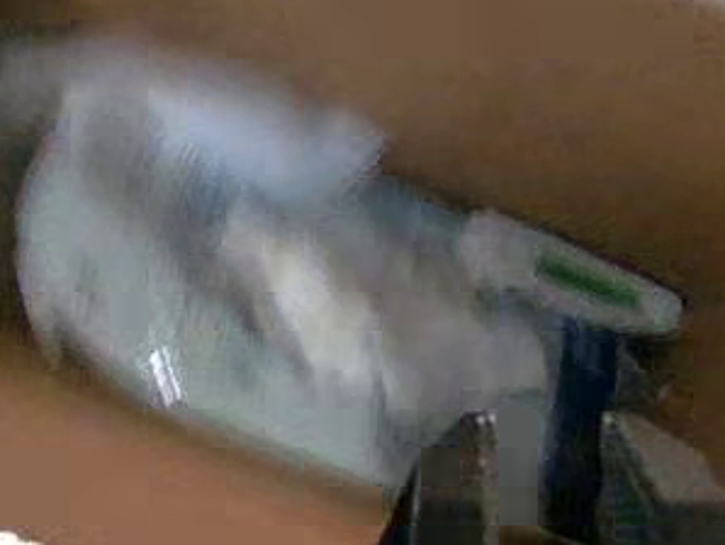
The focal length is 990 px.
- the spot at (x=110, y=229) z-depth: 49.1 centimeters
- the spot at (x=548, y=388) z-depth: 54.3 centimeters
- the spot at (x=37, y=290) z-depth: 46.0 centimeters
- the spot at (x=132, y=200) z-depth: 50.1 centimeters
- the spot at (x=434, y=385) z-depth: 53.1 centimeters
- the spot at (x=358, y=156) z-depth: 51.2 centimeters
